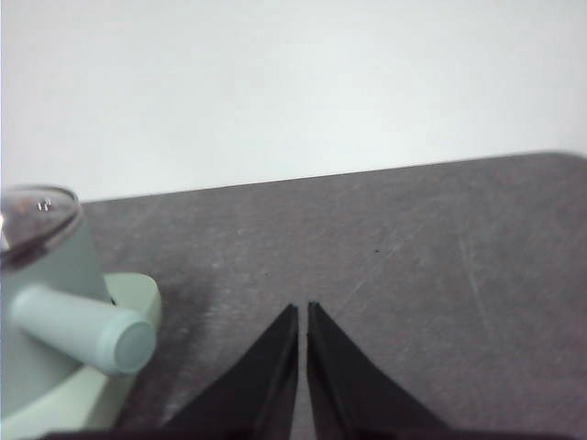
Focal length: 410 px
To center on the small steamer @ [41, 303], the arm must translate left.
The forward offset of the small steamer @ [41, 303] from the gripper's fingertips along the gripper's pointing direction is 0.09 m.
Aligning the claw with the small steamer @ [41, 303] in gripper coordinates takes 0.14 m to the left and 0.05 m down.
